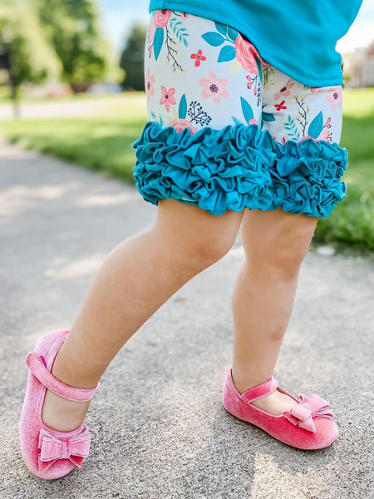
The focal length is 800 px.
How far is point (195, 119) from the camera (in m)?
0.71
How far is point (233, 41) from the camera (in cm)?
70.9
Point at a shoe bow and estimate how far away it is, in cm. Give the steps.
Position in the image: (62, 448)
Endpoints: (40, 452), (89, 444)
Span in pixels = √((89 − 40)² + (452 − 444)²) = 50 px
True span ≈ 4.9 cm
Depth = focal length × true span ÷ span in pixels = 800 × 4.9 ÷ 50 = 78.4 cm
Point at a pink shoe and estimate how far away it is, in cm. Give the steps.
Position in the image: (33, 430)
Endpoints: (45, 335), (53, 476)
Span in pixels = √((53 − 45)² + (476 − 335)²) = 141 px
True span ≈ 14.1 cm
Depth = focal length × true span ÷ span in pixels = 800 × 14.1 ÷ 141 = 80.0 cm
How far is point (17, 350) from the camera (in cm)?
107.0
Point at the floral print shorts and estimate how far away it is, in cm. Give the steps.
Position in the image: (233, 125)
Endpoints: (145, 60), (340, 200)
Span in pixels = √((340 − 145)² + (200 − 60)²) = 240 px
True span ≈ 21.5 cm
Depth = focal length × true span ÷ span in pixels = 800 × 21.5 ÷ 240 = 71.7 cm
